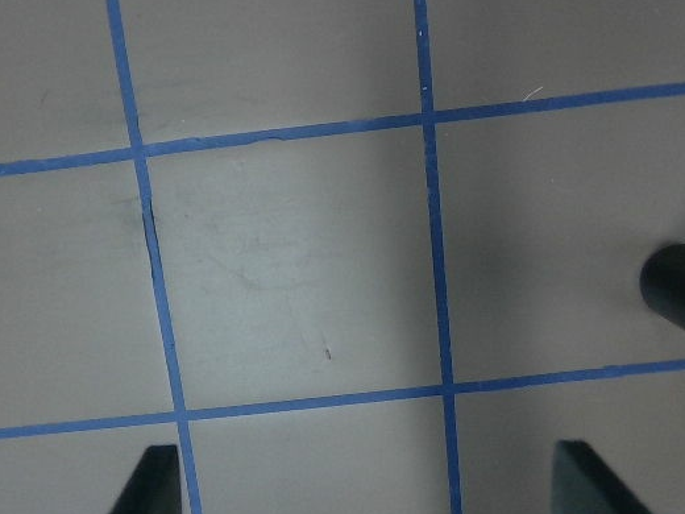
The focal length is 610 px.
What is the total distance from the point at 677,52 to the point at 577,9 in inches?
3.50

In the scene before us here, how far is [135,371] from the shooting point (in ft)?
1.766

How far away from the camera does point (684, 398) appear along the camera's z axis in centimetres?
56.2

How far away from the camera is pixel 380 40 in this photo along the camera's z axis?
48.2 centimetres

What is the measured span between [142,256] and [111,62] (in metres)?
0.161

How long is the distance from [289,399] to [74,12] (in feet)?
1.217

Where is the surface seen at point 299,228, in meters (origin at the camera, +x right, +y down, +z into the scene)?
(-0.036, -0.024, 0.515)

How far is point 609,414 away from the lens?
0.563 metres

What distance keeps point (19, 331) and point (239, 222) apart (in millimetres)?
219

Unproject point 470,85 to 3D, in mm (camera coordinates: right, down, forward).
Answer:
(104, -139, 493)

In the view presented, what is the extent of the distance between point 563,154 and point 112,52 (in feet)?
1.235

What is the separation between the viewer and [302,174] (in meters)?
0.504

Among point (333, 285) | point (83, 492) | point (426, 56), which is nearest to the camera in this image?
point (426, 56)

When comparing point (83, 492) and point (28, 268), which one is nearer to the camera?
point (28, 268)

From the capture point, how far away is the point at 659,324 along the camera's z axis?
0.546m

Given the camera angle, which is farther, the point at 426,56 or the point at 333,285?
the point at 333,285

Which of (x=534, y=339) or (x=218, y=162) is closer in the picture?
(x=218, y=162)

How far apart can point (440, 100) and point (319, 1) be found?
12.5 cm

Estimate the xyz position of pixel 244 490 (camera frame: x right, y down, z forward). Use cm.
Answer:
(-9.1, 21.6, 56.9)

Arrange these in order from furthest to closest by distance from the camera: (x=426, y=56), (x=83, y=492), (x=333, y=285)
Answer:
(x=83, y=492) > (x=333, y=285) > (x=426, y=56)

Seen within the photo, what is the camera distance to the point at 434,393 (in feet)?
1.814

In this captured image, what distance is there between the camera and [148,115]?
1.603ft

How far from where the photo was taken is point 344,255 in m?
0.521
